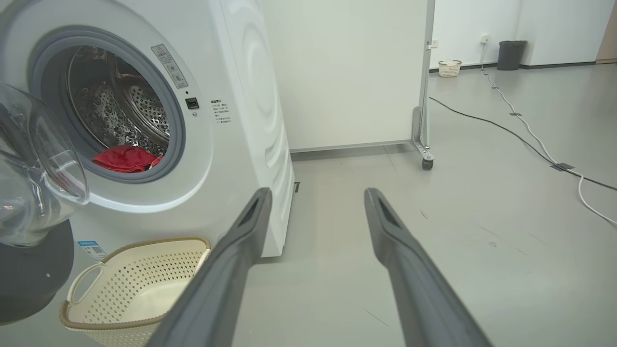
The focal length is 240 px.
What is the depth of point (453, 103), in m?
1.715
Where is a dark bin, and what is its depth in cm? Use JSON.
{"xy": [511, 47], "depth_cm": 228.0}
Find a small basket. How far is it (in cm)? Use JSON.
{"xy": [136, 289], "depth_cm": 62.4}
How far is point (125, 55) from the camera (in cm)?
39.8
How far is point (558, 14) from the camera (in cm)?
202.8
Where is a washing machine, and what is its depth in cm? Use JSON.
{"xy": [148, 70], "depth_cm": 42.0}
